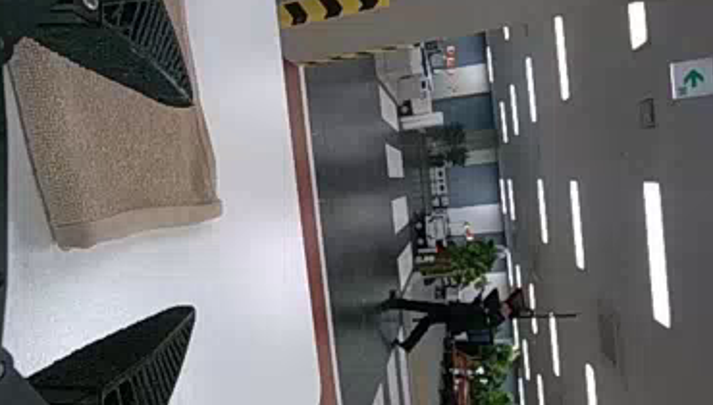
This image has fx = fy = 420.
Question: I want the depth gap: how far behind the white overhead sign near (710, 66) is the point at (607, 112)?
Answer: about 1.92 m

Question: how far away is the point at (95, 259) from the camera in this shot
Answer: about 0.28 m

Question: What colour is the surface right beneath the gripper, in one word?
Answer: White

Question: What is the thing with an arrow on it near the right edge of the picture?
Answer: It is a white sign with a green arrow symbol on it.

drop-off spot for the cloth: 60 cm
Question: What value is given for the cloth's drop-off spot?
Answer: The cloth's drop-off spot is given as 60 cm.

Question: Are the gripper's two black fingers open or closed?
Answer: Open, spread apart

